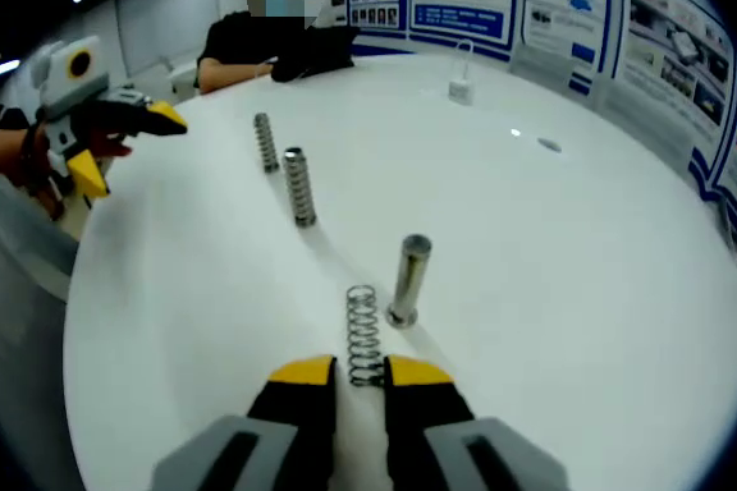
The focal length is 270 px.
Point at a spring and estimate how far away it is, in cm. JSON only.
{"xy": [360, 329], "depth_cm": 13.3}
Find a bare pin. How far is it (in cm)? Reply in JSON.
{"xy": [408, 279], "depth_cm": 10.6}
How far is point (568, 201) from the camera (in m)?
0.21
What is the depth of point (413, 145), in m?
0.28
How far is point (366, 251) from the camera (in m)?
0.17
